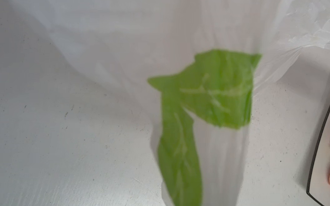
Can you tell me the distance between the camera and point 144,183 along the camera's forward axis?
27.9 centimetres

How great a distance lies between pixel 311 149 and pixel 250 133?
0.131 metres

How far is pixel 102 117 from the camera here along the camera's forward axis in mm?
270

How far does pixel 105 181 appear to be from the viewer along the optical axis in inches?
10.61

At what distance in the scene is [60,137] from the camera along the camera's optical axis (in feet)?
0.857

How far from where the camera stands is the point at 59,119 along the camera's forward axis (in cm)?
26.2

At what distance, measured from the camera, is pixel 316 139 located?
34.3cm

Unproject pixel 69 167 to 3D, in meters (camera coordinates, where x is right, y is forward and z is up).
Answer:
(-0.101, 0.263, -0.065)

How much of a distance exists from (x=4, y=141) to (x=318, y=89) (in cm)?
46.3

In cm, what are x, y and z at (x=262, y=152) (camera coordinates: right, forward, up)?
(15.5, 31.8, -7.3)

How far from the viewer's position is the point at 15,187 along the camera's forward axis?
252 millimetres

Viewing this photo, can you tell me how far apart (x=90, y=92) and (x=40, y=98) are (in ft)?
0.160

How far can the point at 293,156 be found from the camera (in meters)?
0.331

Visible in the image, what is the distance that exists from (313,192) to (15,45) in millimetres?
461

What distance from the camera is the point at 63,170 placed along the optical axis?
261 millimetres

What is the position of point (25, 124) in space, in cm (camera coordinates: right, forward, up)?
(-14.3, 25.5, -2.0)

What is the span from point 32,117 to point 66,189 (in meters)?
0.082

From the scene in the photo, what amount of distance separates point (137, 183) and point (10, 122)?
148 mm
